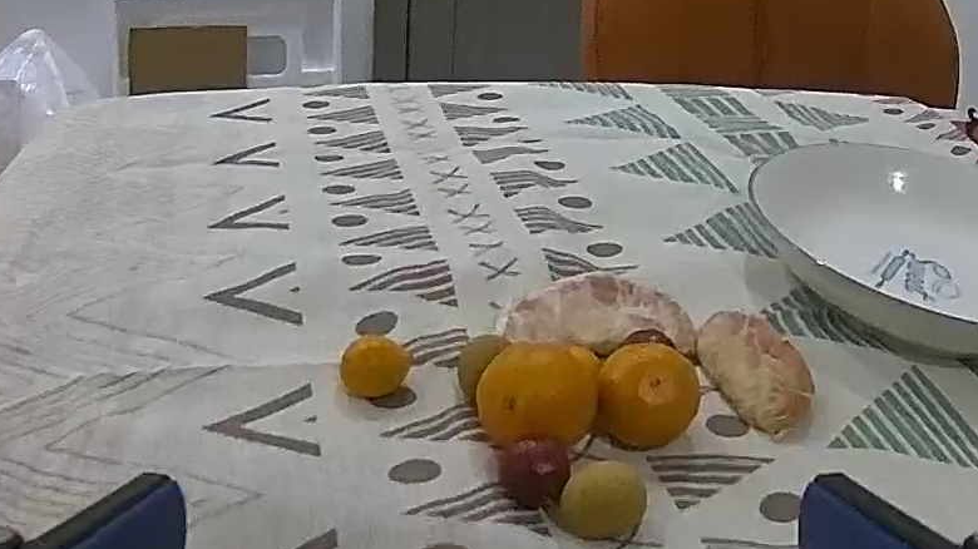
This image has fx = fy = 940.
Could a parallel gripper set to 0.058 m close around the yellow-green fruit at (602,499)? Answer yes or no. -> yes
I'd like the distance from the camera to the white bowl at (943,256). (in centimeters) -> 48.7 cm
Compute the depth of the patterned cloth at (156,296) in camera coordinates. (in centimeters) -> 40.3 cm
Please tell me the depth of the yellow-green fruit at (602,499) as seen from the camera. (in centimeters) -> 29.4 cm
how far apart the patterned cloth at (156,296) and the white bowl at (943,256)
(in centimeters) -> 41.6 cm
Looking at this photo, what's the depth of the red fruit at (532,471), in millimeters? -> 303 mm
